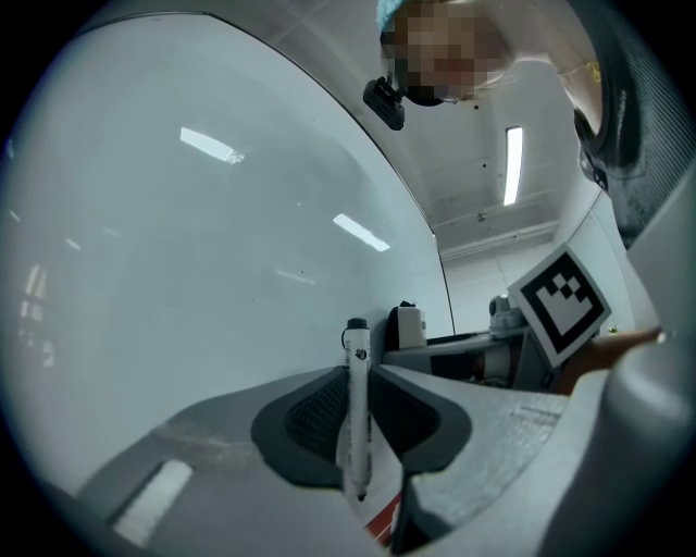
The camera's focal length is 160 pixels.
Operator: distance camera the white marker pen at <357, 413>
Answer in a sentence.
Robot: From where the picture was taken, the white marker pen at <357, 413> is about 0.096 m away.
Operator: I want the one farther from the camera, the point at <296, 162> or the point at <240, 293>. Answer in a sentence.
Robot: Of the point at <296, 162> and the point at <240, 293>, the more distant from the viewpoint is the point at <296, 162>.
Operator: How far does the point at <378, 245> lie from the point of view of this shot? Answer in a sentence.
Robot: In camera coordinates, the point at <378, 245> has a depth of 0.235 m.
